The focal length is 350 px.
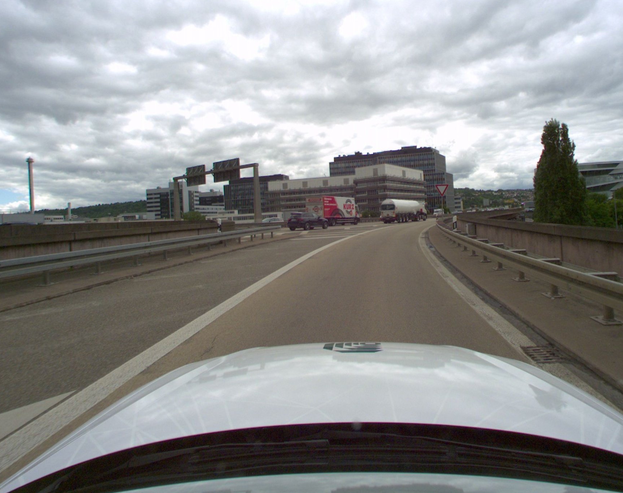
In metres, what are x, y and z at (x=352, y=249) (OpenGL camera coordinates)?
(1.73, -0.11, -14.20)

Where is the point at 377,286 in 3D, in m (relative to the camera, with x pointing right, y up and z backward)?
(1.39, -0.80, -7.22)

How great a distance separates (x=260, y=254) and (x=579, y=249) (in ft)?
32.7

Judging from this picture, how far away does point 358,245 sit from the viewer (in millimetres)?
15974

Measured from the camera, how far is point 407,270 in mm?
9052

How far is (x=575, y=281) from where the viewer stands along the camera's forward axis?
433cm

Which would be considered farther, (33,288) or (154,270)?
(154,270)

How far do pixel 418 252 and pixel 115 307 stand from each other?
31.9 ft

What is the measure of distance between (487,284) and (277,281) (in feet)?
14.6

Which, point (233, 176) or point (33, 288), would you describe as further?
point (233, 176)

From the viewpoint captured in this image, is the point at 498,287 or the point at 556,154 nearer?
the point at 498,287

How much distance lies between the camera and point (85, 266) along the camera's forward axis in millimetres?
10172

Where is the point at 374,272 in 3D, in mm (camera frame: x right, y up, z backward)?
(1640, -639, -8915)

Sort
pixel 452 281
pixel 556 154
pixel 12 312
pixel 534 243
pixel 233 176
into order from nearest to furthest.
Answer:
pixel 12 312 → pixel 452 281 → pixel 534 243 → pixel 233 176 → pixel 556 154

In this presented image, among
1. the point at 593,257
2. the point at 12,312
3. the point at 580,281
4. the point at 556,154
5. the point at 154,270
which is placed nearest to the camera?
the point at 580,281

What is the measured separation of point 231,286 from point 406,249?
8.11 m

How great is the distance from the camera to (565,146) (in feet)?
149

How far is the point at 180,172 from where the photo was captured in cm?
4574

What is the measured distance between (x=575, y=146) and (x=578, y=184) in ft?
18.6

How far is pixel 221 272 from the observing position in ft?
31.8

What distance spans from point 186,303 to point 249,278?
2269 millimetres

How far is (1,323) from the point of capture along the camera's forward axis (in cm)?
575

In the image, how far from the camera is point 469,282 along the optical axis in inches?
289
